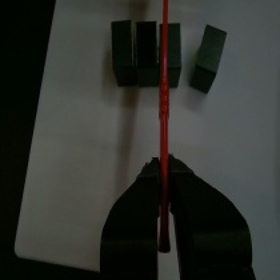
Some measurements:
Find the distance between pixel (210,1) and the dark sushi at (143,51). No need to be exact.
Answer: ~0.11 m
At what distance from the camera does the dark sushi at (143,51) appear? No need to be exact.
Answer: ~0.19 m
Can you tell how far pixel (264,232) is from the camera? No need to be exact.
Answer: ~0.19 m
Along the viewing direction, how far away is pixel (72,127)? No need to be exact.
Answer: ~0.22 m
How far back from the lens is pixel (108,127)? No need to be exact.
Answer: ~0.22 m
